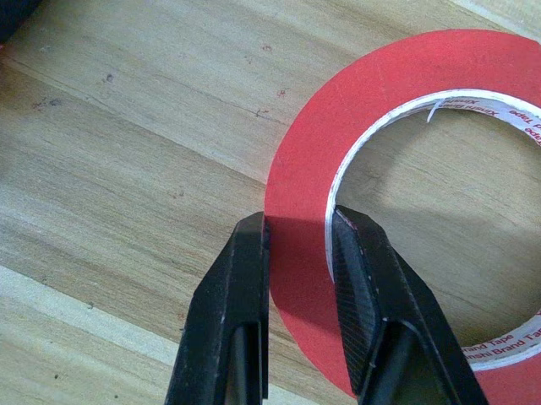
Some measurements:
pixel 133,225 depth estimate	11 cm.
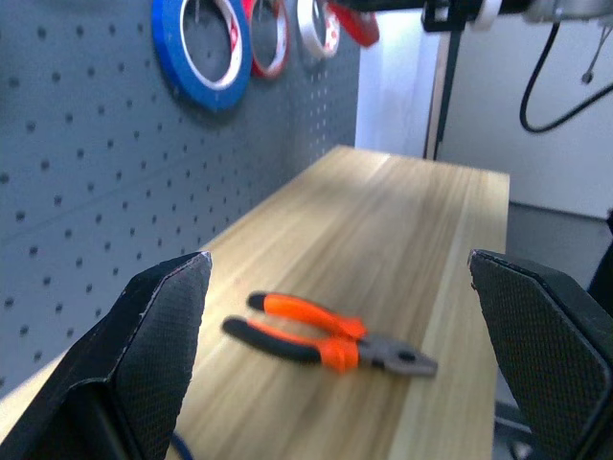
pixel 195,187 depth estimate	39 cm.
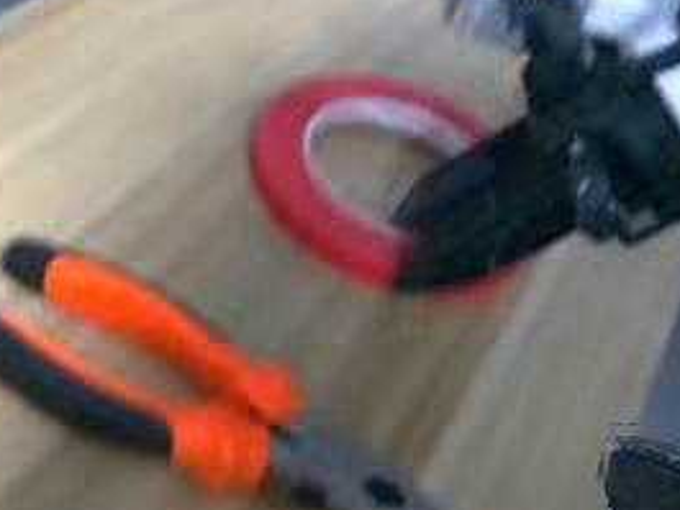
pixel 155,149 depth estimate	39 cm.
